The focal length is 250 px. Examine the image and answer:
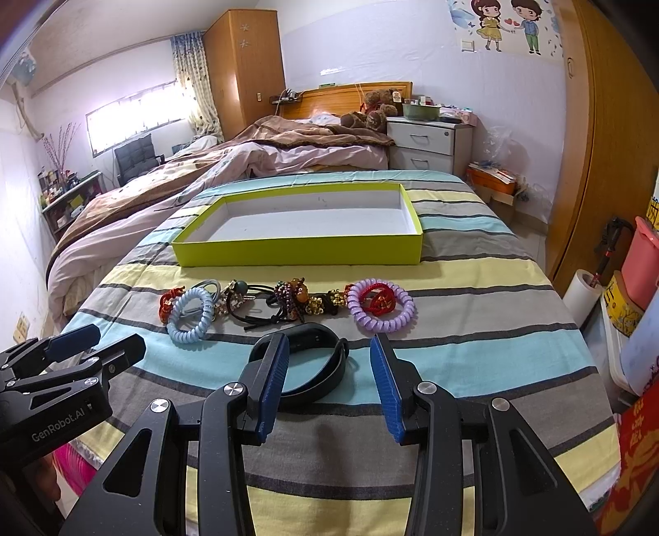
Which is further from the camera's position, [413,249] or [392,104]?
[392,104]

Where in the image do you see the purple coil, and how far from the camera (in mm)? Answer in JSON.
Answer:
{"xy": [381, 305], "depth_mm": 192}

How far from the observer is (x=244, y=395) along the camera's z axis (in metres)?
0.075

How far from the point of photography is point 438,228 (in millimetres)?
284

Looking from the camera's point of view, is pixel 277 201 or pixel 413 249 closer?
pixel 413 249

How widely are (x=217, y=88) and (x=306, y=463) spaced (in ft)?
10.406

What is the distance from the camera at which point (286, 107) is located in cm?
212.3

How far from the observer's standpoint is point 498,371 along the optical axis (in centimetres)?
13.6

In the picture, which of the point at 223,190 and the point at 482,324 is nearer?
the point at 482,324

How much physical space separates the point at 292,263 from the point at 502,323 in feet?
0.666

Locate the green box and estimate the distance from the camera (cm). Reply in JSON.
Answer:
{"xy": [297, 249], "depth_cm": 24.2}

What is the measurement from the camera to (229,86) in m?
1.911

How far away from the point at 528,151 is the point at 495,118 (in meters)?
0.286

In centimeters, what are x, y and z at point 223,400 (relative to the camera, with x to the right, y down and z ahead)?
(-3.3, 4.0, 7.0)

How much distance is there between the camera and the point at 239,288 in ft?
0.707

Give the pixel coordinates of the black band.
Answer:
(317, 371)

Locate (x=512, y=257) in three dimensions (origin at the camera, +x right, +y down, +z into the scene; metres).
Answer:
(0.208, -0.022, 0.230)

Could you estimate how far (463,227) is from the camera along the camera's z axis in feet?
0.932

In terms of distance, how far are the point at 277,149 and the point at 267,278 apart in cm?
97.9

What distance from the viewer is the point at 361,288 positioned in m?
0.196
